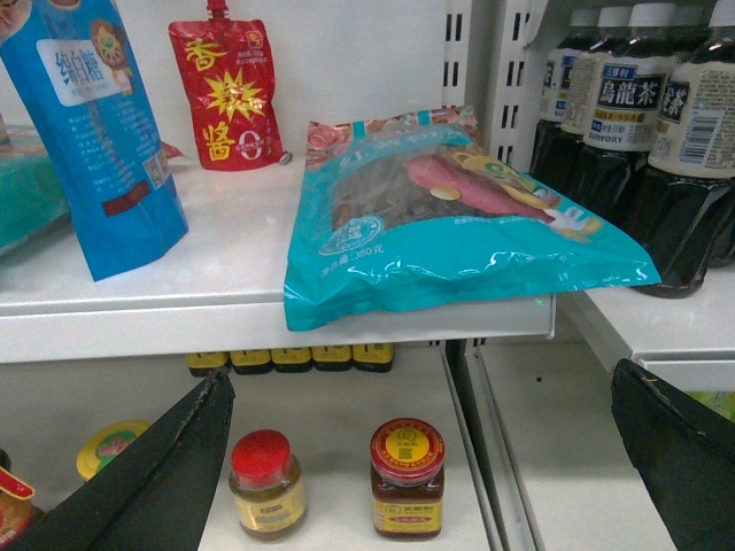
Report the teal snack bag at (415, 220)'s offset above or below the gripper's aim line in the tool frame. Down: 3.8 cm
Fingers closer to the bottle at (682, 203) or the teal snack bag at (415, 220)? The teal snack bag
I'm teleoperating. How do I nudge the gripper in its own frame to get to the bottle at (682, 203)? Right: 22.0 cm / down: 5.1 cm / forward: 24.9 cm
